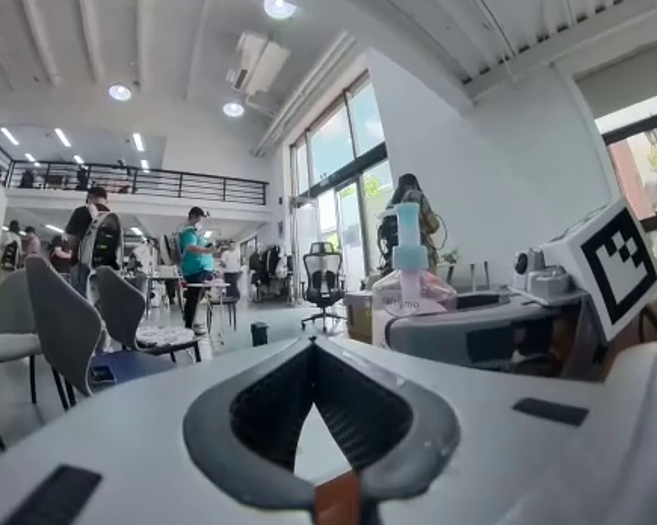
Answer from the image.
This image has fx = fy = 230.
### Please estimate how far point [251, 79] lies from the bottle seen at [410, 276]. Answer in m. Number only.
5.72

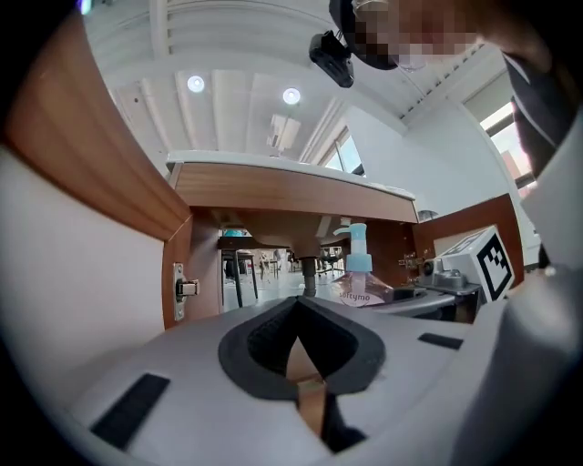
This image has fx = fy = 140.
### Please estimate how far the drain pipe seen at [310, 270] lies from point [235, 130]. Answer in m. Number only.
6.84

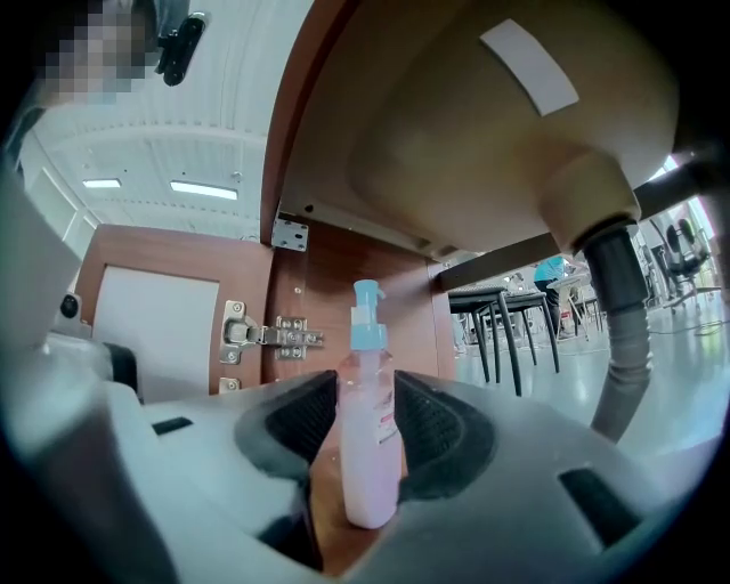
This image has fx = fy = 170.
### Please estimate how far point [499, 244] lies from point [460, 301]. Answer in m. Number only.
0.46

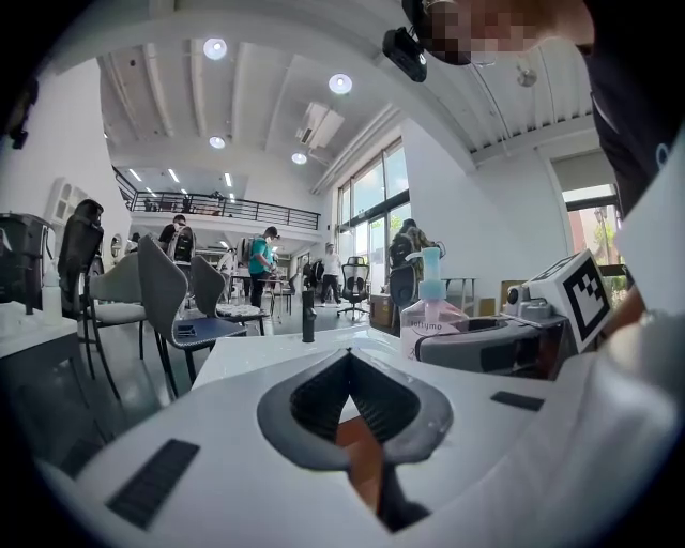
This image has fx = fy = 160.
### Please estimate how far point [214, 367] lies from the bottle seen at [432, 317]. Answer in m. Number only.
0.44

